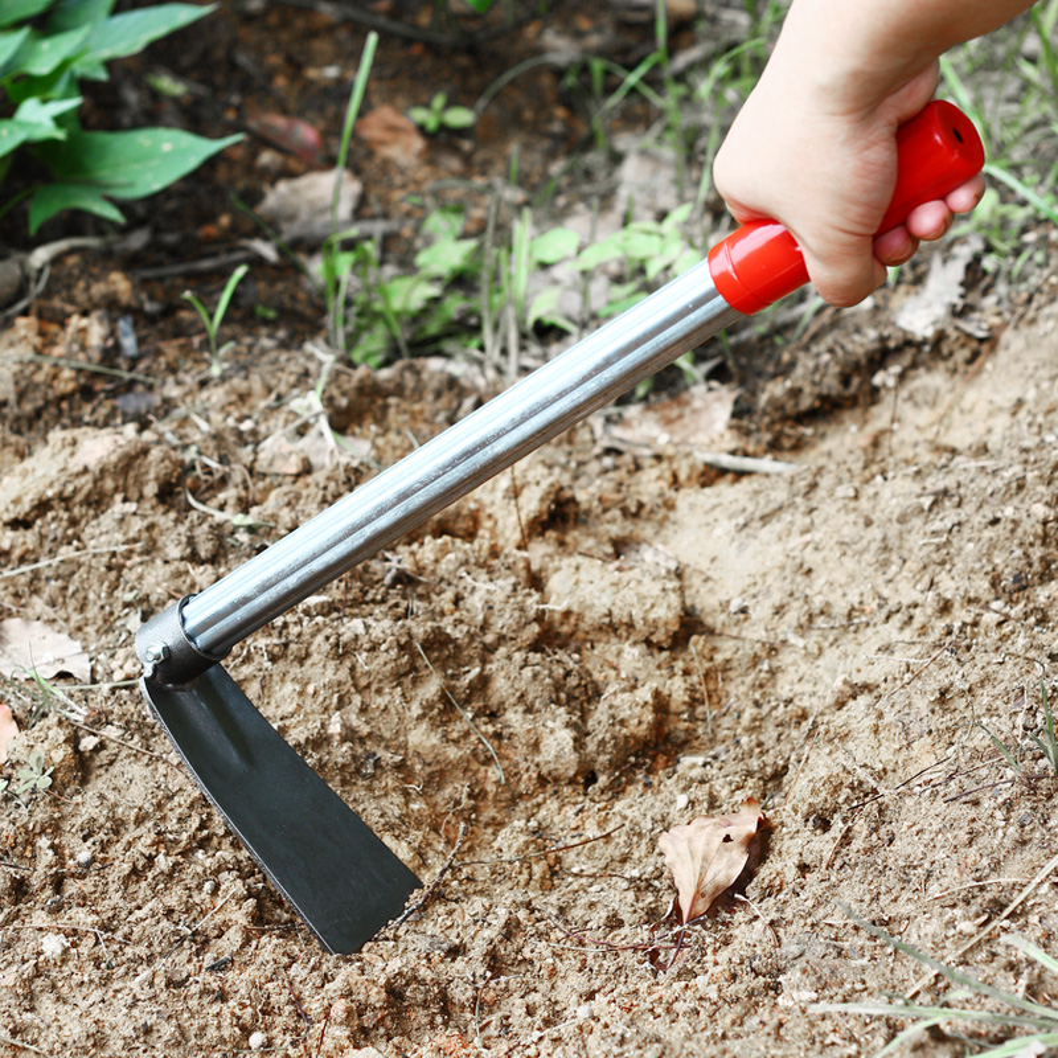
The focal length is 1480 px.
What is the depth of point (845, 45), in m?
0.530
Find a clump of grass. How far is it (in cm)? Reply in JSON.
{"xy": [217, 319], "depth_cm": 83.0}
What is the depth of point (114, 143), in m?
0.856
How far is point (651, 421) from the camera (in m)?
0.856
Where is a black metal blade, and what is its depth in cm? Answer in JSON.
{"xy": [283, 811], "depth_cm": 61.5}
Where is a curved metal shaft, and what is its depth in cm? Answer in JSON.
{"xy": [459, 460], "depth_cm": 60.4}
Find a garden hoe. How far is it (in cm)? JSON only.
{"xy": [407, 499], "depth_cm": 60.5}
